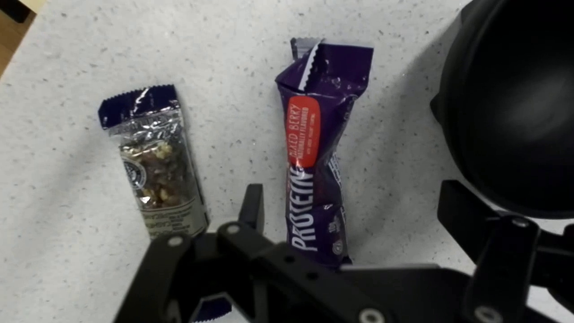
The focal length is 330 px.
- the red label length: 3.7 centimeters
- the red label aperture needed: 1.8 centimeters
